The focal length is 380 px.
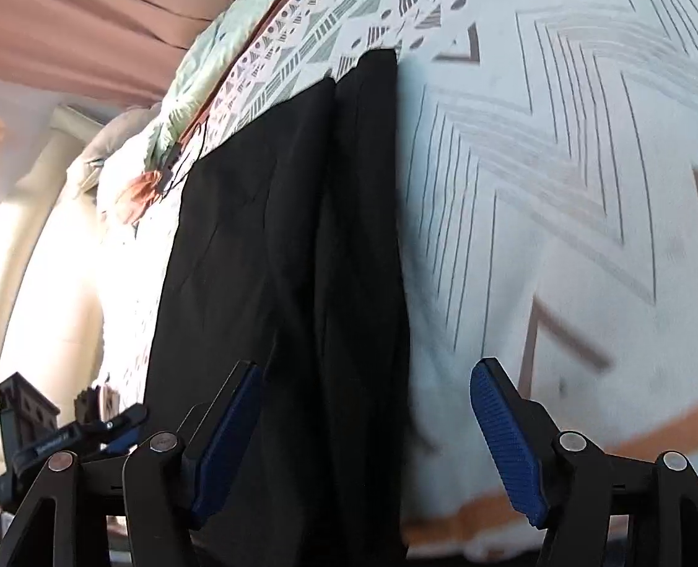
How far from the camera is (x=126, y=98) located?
1.53 m

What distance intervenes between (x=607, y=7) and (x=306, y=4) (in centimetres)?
61.6

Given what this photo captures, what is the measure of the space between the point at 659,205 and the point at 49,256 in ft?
5.45

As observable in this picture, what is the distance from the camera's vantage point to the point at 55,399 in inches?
36.55

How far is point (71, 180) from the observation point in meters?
1.28

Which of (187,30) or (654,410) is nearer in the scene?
(654,410)

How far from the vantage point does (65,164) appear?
4.594 ft

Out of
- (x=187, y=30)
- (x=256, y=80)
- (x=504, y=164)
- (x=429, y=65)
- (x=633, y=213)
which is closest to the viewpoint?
(x=633, y=213)

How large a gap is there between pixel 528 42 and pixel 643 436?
20.1 centimetres

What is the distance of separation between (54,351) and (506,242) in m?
1.39

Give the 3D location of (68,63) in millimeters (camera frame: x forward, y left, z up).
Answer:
(1256, 1393, 1052)

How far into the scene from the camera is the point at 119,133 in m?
1.36

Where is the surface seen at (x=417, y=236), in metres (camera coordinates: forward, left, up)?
(0.195, -0.035, 0.024)

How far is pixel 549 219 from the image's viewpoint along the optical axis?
139 mm

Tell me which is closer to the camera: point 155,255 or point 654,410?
point 654,410

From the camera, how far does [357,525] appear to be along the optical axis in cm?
14.1

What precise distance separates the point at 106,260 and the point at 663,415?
1.36m

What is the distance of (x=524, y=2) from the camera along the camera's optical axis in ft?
0.57

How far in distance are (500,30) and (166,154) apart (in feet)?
3.87

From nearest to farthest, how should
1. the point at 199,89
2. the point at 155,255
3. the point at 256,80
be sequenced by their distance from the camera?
the point at 256,80
the point at 155,255
the point at 199,89

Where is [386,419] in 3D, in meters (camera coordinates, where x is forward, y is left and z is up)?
(0.163, -0.016, -0.061)

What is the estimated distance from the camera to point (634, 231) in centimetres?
10.8

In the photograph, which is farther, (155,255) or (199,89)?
(199,89)
